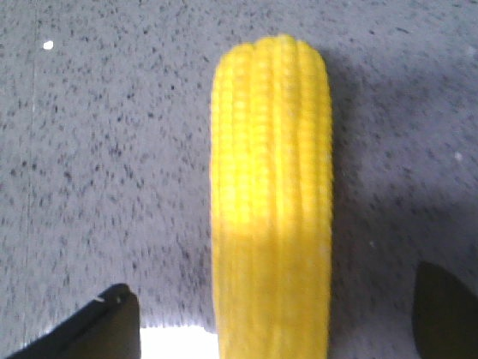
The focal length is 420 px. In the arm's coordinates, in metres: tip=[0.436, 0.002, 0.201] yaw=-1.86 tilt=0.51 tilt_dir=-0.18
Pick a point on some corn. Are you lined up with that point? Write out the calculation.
Corn: pixel (271, 103)
Going straight down, the gripper lands at: (288, 298)
Offset right in the picture ≈ -0.005 m
Offset up in the picture ≈ 0.073 m
Picture right, in the arm's axes = (cos(yaw), sin(yaw)) = (cos(-1.86), sin(-1.86)) = (-0.285, -0.958)
Picture up, in the arm's axes = (-sin(yaw), cos(yaw)) = (0.958, -0.285)
Move = offset right × picture right + offset up × picture up = -0.005 × (-0.285, -0.958) + 0.073 × (0.958, -0.285) = (0.071, -0.016) m
Goal = tip + move = (0.436, 0.002) + (0.071, -0.016) = (0.507, -0.014) m
Distance to move = √(0.071² + (-0.016)²) = 0.073 m
Lined up (within 0.02 m)? 0.073 ≥ 0.02, so no
